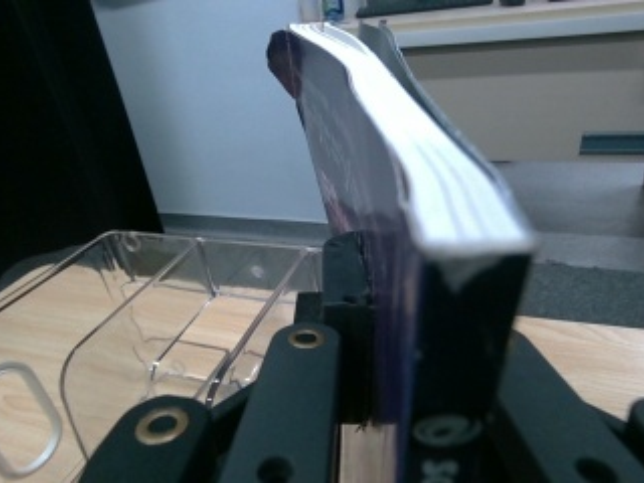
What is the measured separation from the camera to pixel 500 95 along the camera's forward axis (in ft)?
4.132

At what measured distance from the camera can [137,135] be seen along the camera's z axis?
172.5 centimetres

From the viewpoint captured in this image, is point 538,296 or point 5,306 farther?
point 538,296

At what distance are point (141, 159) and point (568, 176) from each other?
6.043 feet

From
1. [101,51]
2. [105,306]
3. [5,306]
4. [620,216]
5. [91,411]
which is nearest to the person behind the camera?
[91,411]

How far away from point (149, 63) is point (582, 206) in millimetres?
1719

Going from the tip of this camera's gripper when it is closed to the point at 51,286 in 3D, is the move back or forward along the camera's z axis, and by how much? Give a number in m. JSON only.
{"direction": "forward", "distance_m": 0.169}

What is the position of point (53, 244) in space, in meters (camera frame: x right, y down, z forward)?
(-0.945, 0.011, 1.562)

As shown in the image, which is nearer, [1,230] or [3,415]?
[3,415]

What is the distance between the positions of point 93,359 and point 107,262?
0.093 m

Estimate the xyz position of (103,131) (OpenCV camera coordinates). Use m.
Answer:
(-0.731, -0.368, 1.485)

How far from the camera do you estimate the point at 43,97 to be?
4.384ft

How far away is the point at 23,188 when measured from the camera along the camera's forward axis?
1.438 metres

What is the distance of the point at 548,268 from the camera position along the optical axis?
1451mm

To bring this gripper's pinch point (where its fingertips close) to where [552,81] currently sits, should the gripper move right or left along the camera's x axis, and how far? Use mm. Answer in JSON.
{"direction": "right", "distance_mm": 633}

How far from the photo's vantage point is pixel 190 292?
0.315m

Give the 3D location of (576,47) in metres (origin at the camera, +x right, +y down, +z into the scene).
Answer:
(0.677, -0.516, 1.133)

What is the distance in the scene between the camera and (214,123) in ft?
5.264

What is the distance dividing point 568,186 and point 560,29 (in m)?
0.920

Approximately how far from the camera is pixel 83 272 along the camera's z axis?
0.299 m

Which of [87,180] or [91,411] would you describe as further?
[87,180]

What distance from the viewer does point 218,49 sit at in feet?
4.760

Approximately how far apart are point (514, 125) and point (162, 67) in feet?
3.912

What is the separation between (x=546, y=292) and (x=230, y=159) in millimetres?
1199

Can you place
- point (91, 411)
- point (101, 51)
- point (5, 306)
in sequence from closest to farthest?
point (91, 411)
point (5, 306)
point (101, 51)

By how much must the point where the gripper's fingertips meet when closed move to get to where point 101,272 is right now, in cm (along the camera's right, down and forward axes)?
(-16.6, 1.5, 19.7)

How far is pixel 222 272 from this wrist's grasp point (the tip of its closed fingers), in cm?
20.5
